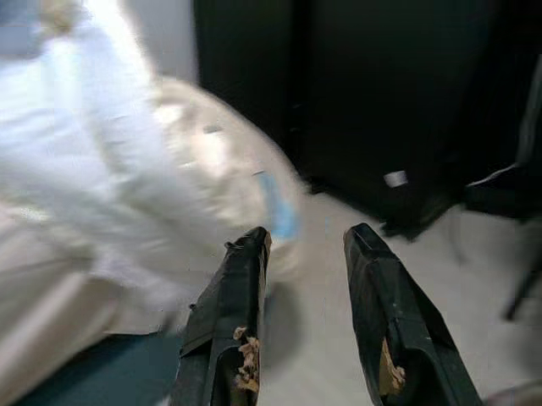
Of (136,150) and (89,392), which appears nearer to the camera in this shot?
(136,150)

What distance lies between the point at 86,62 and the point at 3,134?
0.09 meters

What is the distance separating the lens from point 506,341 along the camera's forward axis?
76.1cm

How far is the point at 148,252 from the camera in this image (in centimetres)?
32.7

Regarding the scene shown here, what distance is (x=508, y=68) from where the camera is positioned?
837mm

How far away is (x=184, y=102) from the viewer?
30.8 cm

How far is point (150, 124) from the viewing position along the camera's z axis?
279 mm

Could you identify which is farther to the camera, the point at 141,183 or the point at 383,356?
the point at 141,183

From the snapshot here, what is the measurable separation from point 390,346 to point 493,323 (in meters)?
0.91

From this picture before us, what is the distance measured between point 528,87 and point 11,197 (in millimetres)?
1182

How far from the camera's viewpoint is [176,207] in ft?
0.98

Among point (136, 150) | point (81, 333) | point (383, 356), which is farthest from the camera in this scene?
point (81, 333)

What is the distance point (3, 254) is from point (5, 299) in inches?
1.63

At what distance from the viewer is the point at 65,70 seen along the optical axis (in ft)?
0.97

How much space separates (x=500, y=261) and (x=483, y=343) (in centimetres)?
26.4

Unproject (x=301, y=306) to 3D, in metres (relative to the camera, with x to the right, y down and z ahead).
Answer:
(0.067, 0.252, 0.794)

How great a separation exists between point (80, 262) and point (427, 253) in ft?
2.84

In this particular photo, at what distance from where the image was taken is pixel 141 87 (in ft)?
0.93

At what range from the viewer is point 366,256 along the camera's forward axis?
0.08 metres

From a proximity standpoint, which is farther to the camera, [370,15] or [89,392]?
[370,15]

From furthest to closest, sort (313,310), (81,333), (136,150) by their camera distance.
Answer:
(313,310)
(81,333)
(136,150)

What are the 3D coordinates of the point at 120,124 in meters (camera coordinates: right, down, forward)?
(-0.123, -0.059, 0.278)

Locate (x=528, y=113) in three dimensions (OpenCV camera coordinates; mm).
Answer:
(735, -241, 994)
